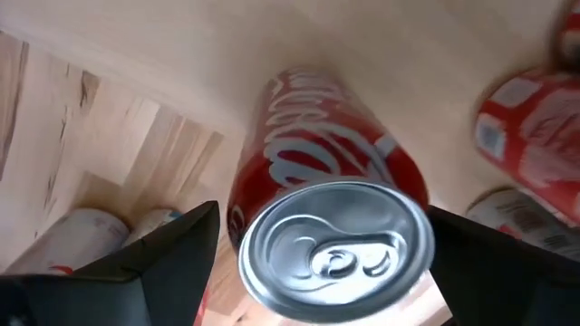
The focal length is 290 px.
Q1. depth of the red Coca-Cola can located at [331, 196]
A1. 78 millimetres

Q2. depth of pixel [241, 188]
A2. 85 millimetres

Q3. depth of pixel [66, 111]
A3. 226 millimetres

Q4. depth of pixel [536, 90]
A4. 158 millimetres

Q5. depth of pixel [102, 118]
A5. 230 millimetres

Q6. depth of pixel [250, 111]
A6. 191 millimetres

